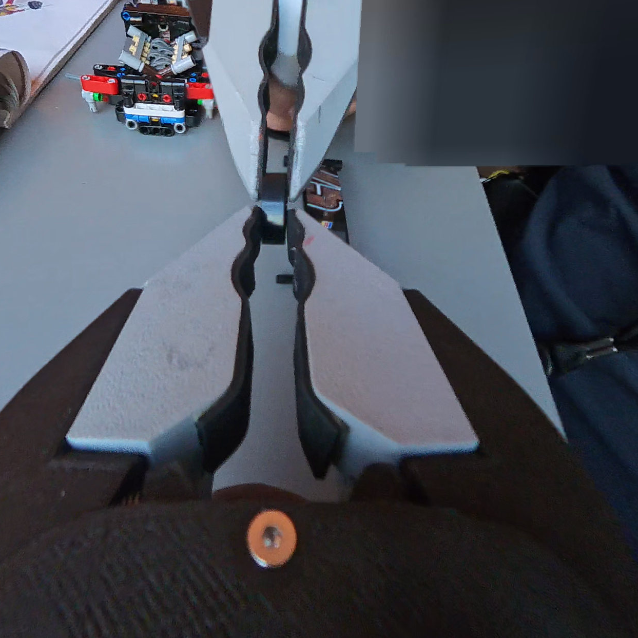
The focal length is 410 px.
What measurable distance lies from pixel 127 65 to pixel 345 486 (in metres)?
0.285

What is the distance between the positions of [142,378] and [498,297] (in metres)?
0.216

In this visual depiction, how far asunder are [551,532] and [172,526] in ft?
0.160

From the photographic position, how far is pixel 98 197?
22.2cm

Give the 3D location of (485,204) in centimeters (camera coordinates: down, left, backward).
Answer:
(-8.0, -11.0, -28.3)

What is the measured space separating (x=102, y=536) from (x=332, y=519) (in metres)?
0.028

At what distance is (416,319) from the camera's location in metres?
0.091

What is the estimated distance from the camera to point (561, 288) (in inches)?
10.87

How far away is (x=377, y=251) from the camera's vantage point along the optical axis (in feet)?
0.801

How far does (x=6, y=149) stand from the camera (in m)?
0.226

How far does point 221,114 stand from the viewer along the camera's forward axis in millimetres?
140

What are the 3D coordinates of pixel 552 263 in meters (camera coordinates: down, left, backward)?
(-0.040, -0.151, -0.287)

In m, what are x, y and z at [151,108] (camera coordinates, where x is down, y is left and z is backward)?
(-0.140, 0.111, -0.243)

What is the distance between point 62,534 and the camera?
0.172ft

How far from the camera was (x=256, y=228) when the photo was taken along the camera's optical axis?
0.122 metres

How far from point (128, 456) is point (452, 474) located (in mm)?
48

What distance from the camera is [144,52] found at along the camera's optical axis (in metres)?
0.255
